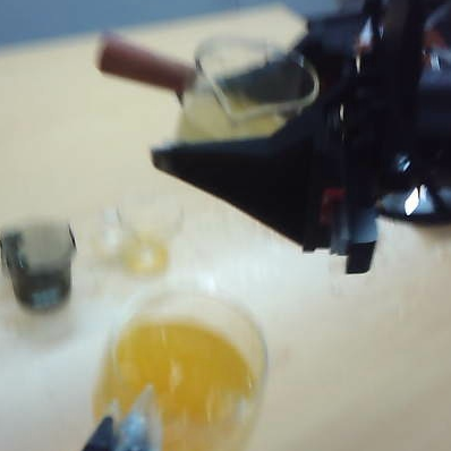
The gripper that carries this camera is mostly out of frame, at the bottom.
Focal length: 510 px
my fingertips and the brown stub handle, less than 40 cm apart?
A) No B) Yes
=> B
